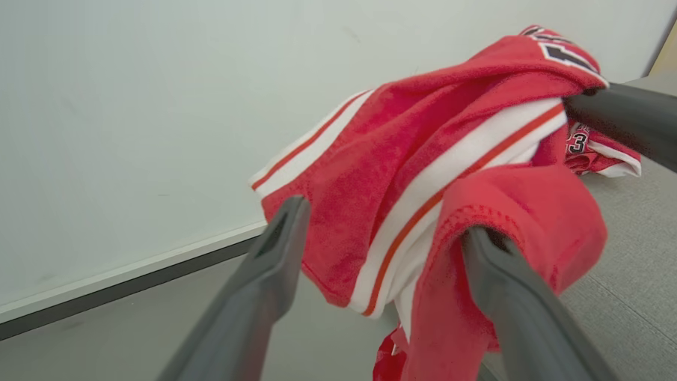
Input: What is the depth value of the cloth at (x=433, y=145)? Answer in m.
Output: roughly 0.135 metres
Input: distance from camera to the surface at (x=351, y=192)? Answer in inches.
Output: roughly 5.8 inches
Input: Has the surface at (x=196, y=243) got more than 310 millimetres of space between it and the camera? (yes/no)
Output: yes
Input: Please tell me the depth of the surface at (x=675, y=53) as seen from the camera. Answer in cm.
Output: roughly 120.6 centimetres
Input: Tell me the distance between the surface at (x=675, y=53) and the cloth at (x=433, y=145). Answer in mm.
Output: roughly 1707 millimetres
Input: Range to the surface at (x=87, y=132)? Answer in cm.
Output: roughly 53.3 centimetres
